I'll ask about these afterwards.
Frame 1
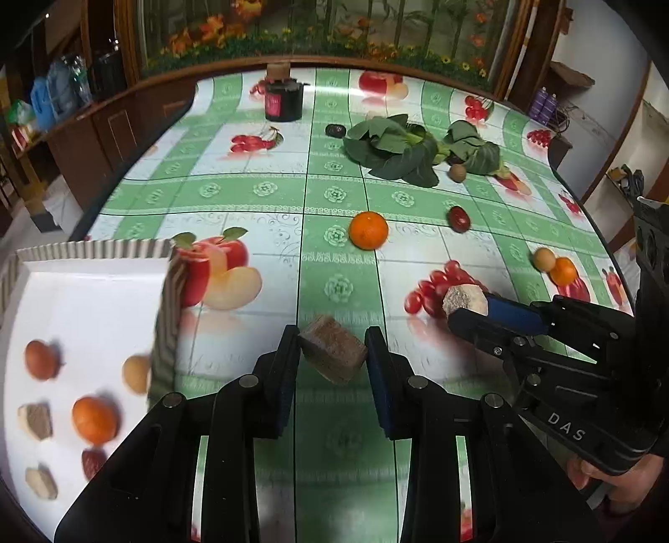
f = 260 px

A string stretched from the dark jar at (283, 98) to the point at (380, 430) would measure 0.387 metres.
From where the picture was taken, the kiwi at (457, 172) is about 0.272 metres away.
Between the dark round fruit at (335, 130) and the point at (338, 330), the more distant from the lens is the dark round fruit at (335, 130).
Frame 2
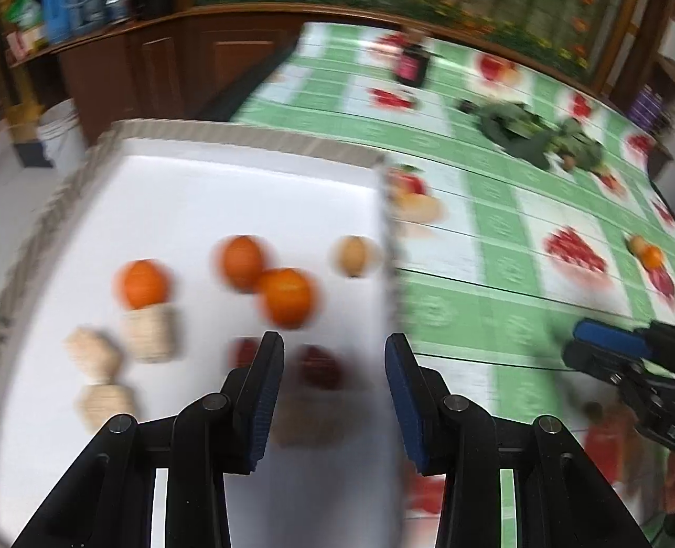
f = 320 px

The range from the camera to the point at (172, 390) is 0.142 metres.
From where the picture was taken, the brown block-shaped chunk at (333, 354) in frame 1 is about 0.106 metres away.
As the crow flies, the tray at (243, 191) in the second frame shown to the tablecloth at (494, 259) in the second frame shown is 0.200 metres.
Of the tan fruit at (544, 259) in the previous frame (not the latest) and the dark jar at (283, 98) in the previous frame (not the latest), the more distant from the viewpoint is the dark jar.
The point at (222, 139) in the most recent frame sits 0.221 metres from the camera.
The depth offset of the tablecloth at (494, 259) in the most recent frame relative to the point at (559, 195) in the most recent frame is -0.075 metres.
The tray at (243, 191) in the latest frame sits 0.226 metres from the camera.
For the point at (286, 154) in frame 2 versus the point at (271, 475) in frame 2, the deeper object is the point at (286, 154) in frame 2.
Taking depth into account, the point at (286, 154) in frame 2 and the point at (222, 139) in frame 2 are 0.052 metres apart.
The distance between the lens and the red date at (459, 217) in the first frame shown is 0.218 metres.
